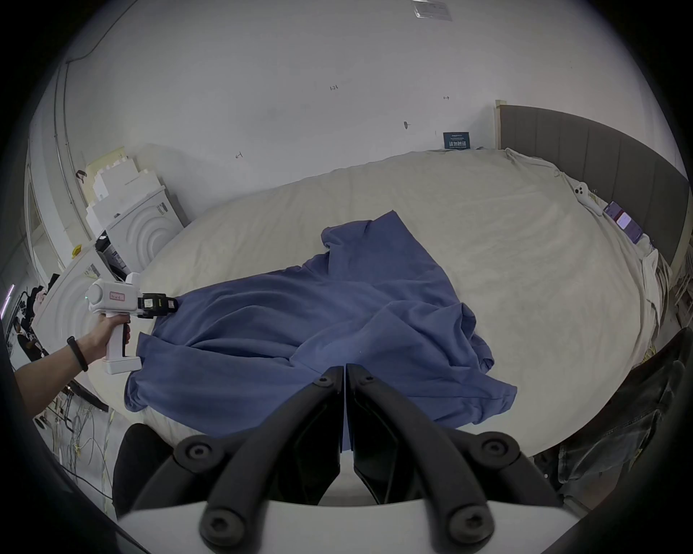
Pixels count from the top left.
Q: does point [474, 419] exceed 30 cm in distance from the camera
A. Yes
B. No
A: B.
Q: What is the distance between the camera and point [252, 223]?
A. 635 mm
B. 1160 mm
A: A.
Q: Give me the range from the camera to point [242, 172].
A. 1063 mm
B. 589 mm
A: A.
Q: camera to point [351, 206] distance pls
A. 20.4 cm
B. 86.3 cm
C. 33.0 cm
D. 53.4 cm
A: D.
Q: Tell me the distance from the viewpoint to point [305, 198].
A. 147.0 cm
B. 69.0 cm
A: B.
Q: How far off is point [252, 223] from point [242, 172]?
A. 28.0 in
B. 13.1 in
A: A.
